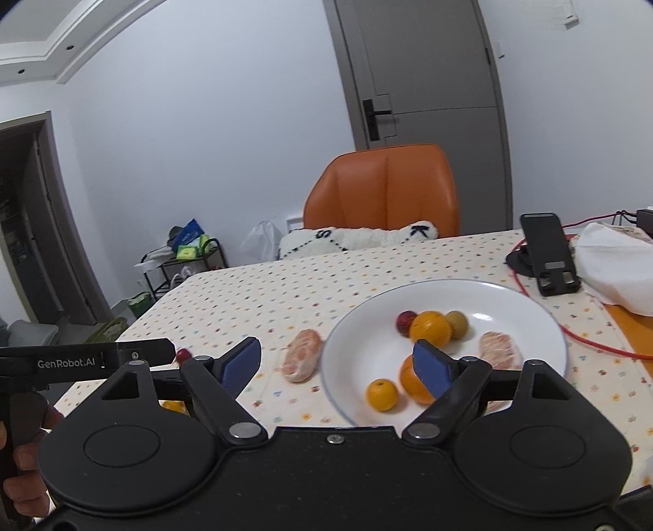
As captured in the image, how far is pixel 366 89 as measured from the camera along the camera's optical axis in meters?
1.431

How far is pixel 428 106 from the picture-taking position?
1423 mm

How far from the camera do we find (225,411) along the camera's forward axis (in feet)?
0.205

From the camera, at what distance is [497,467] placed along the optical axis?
41mm

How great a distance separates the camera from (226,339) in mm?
367

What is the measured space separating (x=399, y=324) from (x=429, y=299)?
46 millimetres

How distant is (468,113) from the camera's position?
139.9 cm

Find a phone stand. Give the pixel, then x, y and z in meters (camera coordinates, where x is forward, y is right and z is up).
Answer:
(548, 253), at (0.316, 0.267, 0.020)

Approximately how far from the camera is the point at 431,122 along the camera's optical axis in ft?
4.791

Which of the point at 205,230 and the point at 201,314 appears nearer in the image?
the point at 201,314

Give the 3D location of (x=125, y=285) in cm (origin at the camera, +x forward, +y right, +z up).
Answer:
(228.1, -190.7, -13.7)

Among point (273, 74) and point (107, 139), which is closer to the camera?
point (273, 74)

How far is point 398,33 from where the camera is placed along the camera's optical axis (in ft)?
4.127

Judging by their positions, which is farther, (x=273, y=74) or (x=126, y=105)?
(x=126, y=105)

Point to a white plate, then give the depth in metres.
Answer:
(530, 302), 0.240 metres

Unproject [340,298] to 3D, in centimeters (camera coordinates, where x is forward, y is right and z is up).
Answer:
(40.7, 0.7, -3.8)

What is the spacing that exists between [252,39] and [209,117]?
552 mm

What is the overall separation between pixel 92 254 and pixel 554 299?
118.44 inches

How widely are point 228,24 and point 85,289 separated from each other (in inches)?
97.09

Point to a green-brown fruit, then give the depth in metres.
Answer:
(458, 322), 0.261 metres

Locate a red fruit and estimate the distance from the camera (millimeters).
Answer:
(405, 321), 287 millimeters
